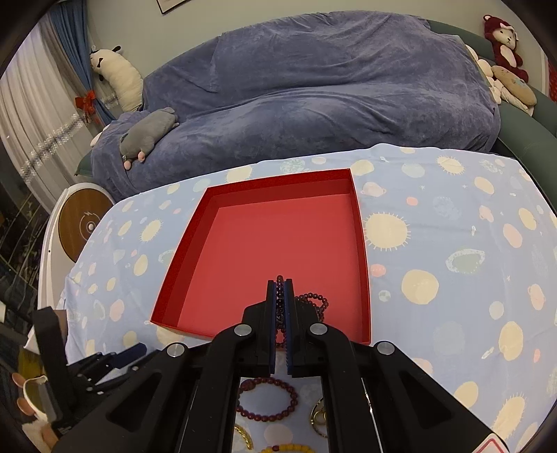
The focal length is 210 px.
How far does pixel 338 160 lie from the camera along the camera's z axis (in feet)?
1.300

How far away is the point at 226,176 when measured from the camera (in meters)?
0.464

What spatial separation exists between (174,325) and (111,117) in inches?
74.11

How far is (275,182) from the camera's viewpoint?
33.4cm

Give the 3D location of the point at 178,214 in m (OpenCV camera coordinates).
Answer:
(-0.215, -0.042, 0.422)

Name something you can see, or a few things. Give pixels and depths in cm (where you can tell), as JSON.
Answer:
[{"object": "blue-covered sofa", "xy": [313, 87], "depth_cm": 90.5}, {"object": "red box", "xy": [359, 227], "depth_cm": 24.1}, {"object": "dark purple bead string", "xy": [313, 303]}]

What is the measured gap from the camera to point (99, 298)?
0.327 metres

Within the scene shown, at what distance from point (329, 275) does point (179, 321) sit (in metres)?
0.211

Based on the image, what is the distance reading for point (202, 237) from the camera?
338 millimetres

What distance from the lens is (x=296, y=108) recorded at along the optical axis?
77.2 centimetres

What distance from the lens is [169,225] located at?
407 mm

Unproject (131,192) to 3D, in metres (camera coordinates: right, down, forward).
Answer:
(-0.849, -0.241, 1.009)

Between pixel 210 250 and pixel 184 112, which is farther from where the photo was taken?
pixel 184 112

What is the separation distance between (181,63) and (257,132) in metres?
1.006

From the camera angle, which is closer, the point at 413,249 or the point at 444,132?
the point at 413,249

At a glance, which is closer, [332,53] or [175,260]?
[175,260]

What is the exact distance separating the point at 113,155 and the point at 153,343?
3.975 feet

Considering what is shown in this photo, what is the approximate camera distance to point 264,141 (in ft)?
2.643
